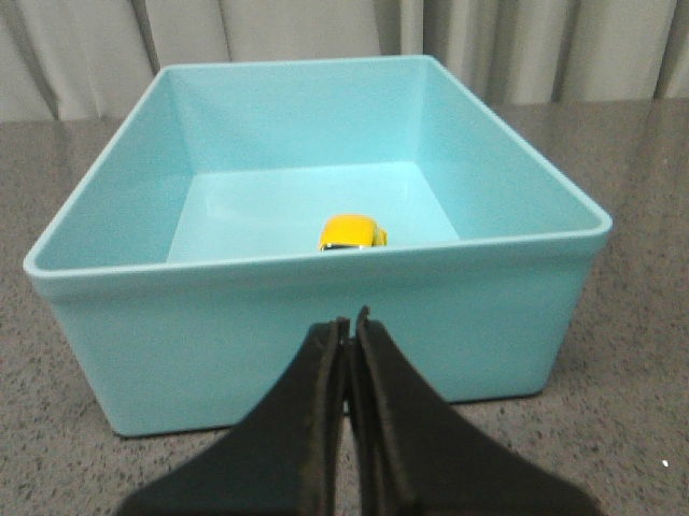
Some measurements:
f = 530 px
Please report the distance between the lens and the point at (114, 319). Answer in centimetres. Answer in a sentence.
The point at (114, 319) lies at roughly 21.2 centimetres from the camera.
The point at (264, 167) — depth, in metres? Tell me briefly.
The point at (264, 167) sits 0.510 metres from the camera.
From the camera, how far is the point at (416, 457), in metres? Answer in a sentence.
Along the camera's viewing axis, the point at (416, 457) is 0.066 metres out.
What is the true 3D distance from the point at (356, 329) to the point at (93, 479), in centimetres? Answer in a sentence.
The vector from the point at (356, 329) to the point at (93, 479) has a length of 19.0 centimetres.
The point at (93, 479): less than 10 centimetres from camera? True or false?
False
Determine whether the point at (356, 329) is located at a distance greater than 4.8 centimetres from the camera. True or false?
True
